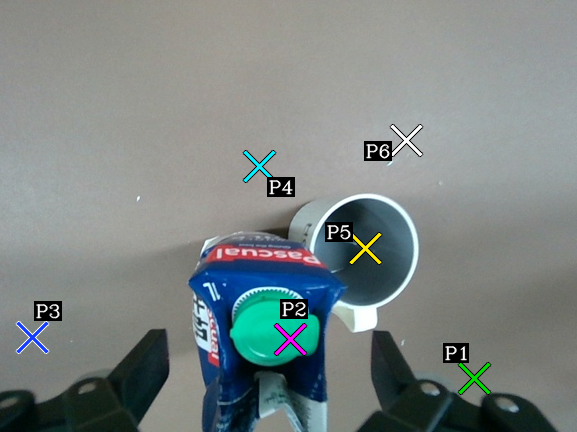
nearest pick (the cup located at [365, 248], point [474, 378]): the cup located at [365, 248]
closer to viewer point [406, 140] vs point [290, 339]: point [290, 339]
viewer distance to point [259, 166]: 32.3 centimeters
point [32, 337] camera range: 29.7 centimeters
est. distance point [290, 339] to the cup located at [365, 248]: 21.7 centimeters
